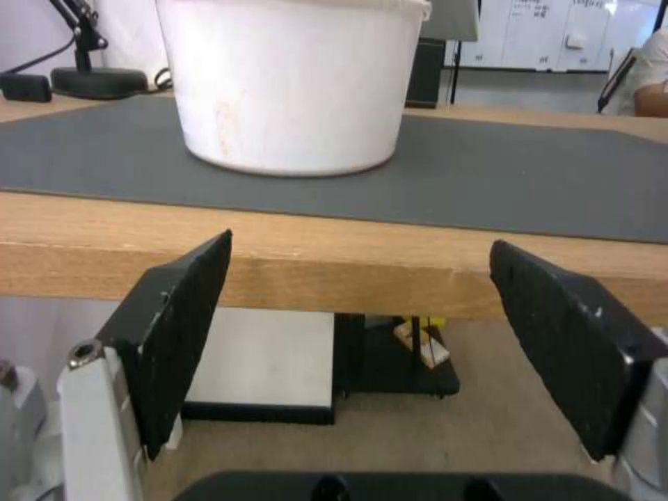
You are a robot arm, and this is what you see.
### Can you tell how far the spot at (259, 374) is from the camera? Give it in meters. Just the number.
1.052

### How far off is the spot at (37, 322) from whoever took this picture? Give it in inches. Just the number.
35.3

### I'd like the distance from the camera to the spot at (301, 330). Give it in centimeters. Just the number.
101.4

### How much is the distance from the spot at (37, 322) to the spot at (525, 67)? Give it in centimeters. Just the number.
327.0

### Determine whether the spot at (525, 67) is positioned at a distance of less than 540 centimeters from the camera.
Yes.

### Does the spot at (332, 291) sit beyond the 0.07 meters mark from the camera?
Yes.

